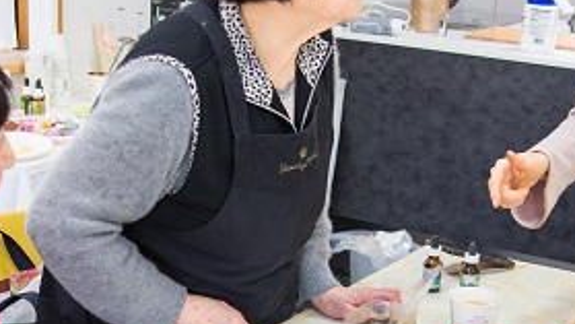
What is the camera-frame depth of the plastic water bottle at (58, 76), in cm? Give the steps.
Opposite edges: (56, 33), (60, 109)
True size across the view ≈ 27.1 cm
Size in pixels = √((60 - 56)² + (109 - 33)²) = 76 px
Focal length ≈ 1150 px
Distance = focal length × true size / size in pixels = 1150 × 27.1 / 76 = 410.1 cm
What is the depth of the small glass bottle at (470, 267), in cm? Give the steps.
Opposite edges: (474, 242), (467, 287)
True size across the view ≈ 9.0 cm
Size in pixels = √((474 - 467)² + (287 - 242)²) = 46 px
Distance = focal length × true size / size in pixels = 1150 × 9.0 / 46 = 225.0 cm
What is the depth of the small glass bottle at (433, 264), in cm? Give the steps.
Opposite edges: (435, 236), (431, 293)
True size across the view ≈ 11.1 cm
Size in pixels = √((435 - 431)² + (293 - 236)²) = 57 px
Distance = focal length × true size / size in pixels = 1150 × 11.1 / 57 = 223.9 cm
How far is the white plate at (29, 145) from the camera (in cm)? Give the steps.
Opposite edges: (10, 147), (53, 144)
True size across the view ≈ 12.4 cm
Size in pixels = √((53 - 10)² + (147 - 144)²) = 43 px
Distance = focal length × true size / size in pixels = 1150 × 12.4 / 43 = 331.6 cm
